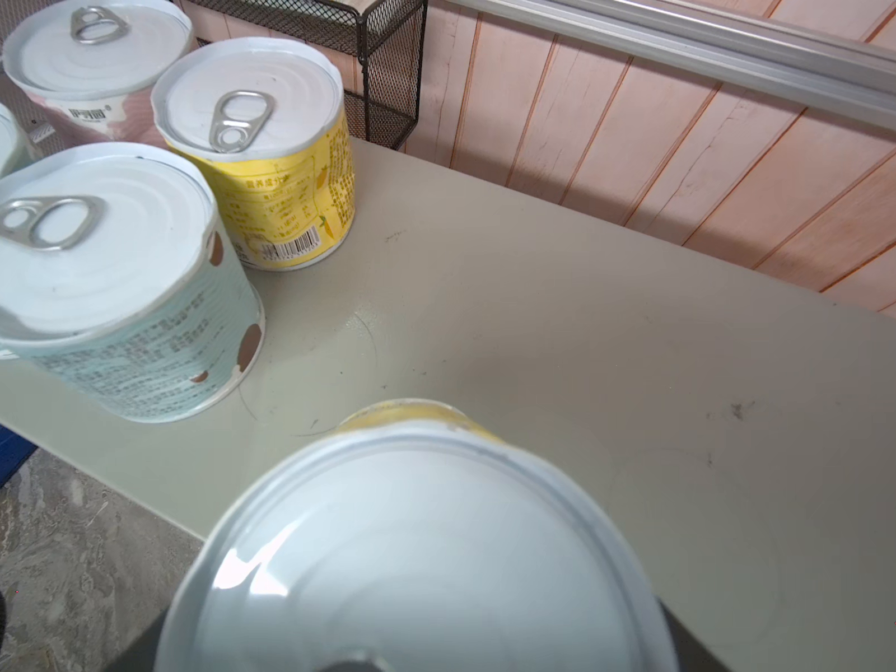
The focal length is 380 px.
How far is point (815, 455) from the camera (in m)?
0.152
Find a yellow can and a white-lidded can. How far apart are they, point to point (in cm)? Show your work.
Yellow can: pixel (247, 101), depth ≈ 14.9 cm
White-lidded can: pixel (90, 269), depth ≈ 11.0 cm
Gap across the image ≈ 7.4 cm
Depth gap = 14.9 − 11.0 = 3.9 cm
Total distance = √(gap across the image² + depth gap²) = √(7.4² + 3.9²) = 8.4 cm
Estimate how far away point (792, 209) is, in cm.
35.7
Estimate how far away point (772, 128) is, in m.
0.322
